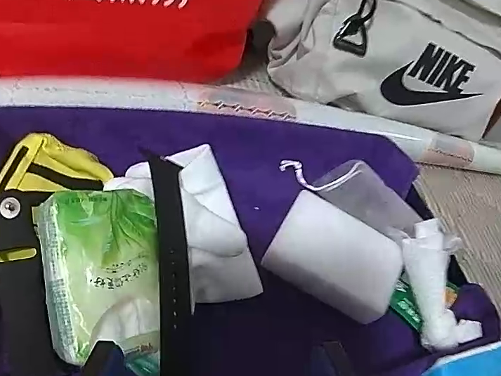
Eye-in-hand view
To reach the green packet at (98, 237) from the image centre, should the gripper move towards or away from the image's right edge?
Away from
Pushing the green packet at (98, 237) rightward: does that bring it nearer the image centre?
Yes
